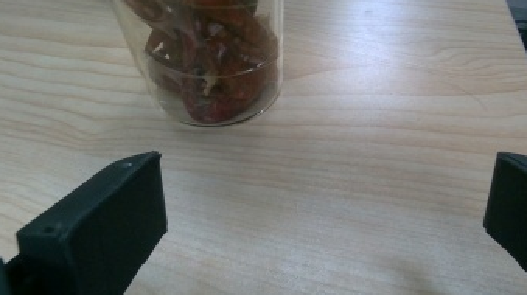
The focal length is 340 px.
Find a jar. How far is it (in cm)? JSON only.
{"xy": [196, 3], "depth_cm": 10.9}
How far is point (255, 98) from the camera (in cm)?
15.0
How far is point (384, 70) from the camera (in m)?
0.180
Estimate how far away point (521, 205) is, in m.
0.080
